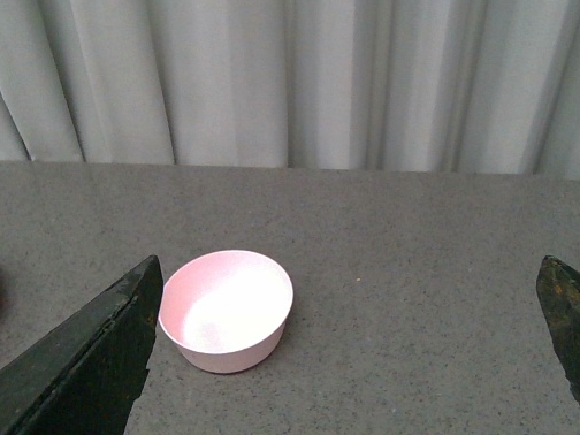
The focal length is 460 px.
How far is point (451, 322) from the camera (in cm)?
44.4
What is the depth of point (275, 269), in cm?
45.2
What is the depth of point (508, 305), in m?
0.46
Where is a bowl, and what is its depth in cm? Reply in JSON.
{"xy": [224, 308], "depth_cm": 46.0}
